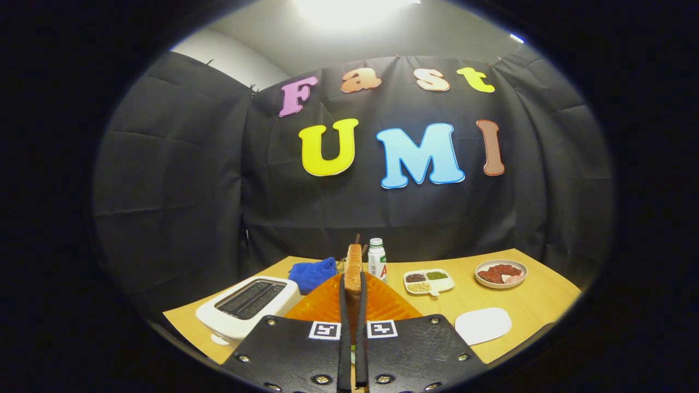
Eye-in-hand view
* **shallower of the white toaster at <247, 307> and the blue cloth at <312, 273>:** the white toaster
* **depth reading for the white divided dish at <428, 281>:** 479mm
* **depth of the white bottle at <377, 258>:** 471mm
